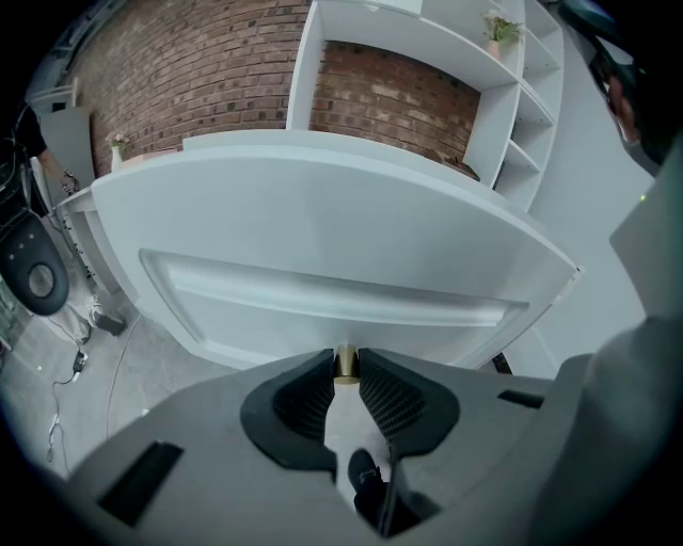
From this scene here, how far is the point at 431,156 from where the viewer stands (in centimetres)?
52.5

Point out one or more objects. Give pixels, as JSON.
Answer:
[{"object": "small brass-coloured round knob", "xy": [345, 363]}]

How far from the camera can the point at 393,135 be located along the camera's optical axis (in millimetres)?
585

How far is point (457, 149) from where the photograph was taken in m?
0.59

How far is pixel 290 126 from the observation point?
1.156ft

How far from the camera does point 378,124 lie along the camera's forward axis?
21.89 inches

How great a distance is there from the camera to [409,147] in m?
0.61

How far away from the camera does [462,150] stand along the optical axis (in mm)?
589

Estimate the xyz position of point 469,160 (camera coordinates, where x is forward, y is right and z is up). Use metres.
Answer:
(0.520, 0.553, 0.496)

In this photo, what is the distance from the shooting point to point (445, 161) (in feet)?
1.49

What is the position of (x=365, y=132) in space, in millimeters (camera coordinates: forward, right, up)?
(583, 96, 623)
